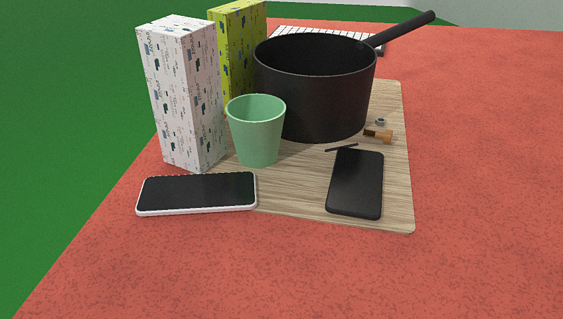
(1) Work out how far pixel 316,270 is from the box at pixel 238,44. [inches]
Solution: ~15.1 in.
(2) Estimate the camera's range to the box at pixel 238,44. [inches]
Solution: ~24.3 in.
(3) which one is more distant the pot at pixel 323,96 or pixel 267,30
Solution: Pixel 267,30.
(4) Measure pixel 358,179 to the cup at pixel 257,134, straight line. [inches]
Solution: ~5.9 in.
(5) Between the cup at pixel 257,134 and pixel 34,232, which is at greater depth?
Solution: Pixel 34,232.
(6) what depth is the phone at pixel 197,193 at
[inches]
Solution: ~19.5 in.
